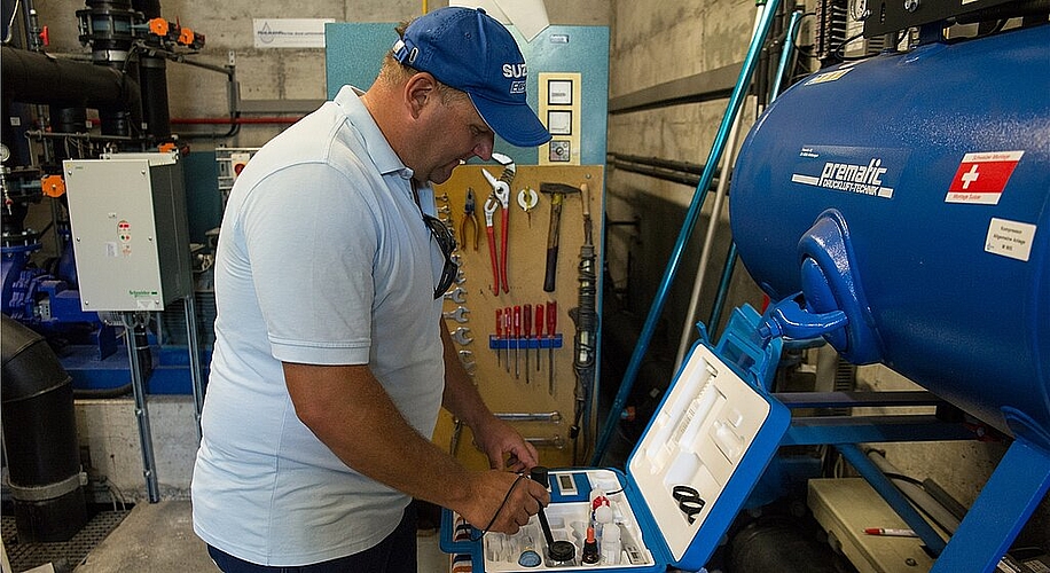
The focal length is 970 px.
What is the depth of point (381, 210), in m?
1.352
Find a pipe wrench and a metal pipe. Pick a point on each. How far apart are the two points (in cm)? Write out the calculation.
Pipe wrench: at (504, 222), depth ≈ 247.0 cm
Metal pipe: at (733, 244), depth ≈ 234.2 cm
Difference in the image plane ≈ 55.9 cm
Depth difference = 247.0 - 234.2 = 12.8 cm
Total distance = √(difference in the image plane² + depth difference²) = √(55.9² + 12.8²) = 57.3 cm
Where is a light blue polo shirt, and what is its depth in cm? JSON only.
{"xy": [313, 307], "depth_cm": 129.1}
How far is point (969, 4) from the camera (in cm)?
132.4
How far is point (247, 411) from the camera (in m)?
1.418
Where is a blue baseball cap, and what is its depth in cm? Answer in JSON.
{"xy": [475, 68], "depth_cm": 137.8}
